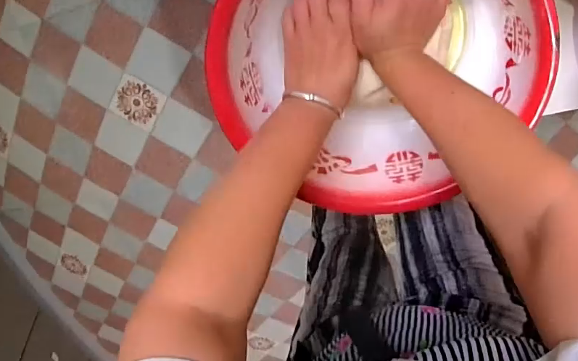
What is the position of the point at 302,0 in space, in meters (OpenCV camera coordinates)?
(0.011, -0.181, 0.425)

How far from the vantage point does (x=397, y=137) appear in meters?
0.56

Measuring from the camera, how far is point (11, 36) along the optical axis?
1053 millimetres

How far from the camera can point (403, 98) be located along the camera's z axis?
396 millimetres

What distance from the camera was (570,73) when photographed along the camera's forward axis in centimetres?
50.8

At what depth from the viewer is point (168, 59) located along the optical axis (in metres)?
1.07

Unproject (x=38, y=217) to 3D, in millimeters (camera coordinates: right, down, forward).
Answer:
(-911, 169, 1434)

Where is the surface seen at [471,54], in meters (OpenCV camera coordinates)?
(0.218, -0.149, 0.487)

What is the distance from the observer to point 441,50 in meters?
0.45

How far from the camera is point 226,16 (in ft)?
1.27

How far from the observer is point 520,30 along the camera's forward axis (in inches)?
16.11

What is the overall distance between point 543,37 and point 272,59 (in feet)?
0.99

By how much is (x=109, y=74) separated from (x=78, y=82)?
0.359 feet

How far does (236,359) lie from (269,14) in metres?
0.35

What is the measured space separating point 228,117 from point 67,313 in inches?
66.52

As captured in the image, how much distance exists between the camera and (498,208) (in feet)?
1.03
